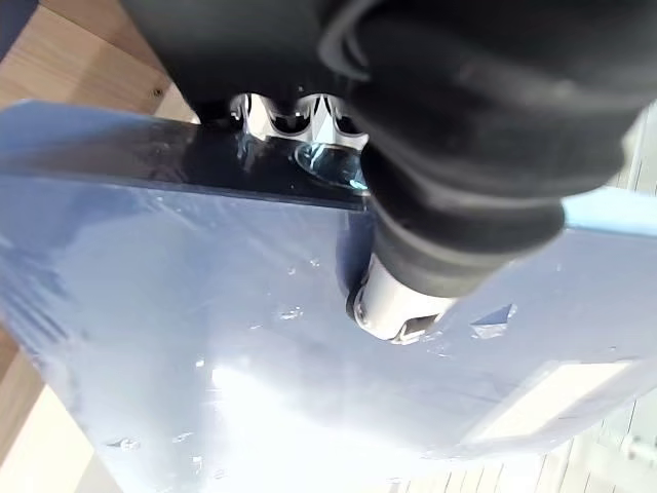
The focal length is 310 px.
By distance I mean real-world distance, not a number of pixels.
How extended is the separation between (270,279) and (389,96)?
0.227 ft

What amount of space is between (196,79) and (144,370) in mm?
106

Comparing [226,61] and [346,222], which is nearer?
[226,61]

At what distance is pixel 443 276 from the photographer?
71 mm

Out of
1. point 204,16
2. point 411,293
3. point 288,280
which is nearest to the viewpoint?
point 204,16

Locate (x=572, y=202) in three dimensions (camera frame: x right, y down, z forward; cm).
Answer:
(9.5, -2.1, 12.7)

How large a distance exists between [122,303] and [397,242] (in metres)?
0.090

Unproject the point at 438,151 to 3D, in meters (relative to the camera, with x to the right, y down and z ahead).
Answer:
(0.015, -0.016, 0.047)

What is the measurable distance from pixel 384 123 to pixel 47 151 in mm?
85

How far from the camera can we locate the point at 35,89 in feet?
1.491

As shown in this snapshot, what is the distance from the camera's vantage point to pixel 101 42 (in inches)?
19.08

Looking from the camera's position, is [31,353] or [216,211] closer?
[216,211]

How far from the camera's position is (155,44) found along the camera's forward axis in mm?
62

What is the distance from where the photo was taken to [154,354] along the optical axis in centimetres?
11.5

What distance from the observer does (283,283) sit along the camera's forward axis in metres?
0.103

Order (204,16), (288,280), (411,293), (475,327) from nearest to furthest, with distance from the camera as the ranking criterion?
(204,16)
(411,293)
(288,280)
(475,327)

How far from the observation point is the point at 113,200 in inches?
3.14

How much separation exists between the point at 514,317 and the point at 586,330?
0.051 metres

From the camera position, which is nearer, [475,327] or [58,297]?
[58,297]

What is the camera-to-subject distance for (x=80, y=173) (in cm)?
7.6

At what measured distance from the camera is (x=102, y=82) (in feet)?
1.606

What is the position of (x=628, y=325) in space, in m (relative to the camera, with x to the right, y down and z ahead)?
(0.154, 0.037, 0.164)
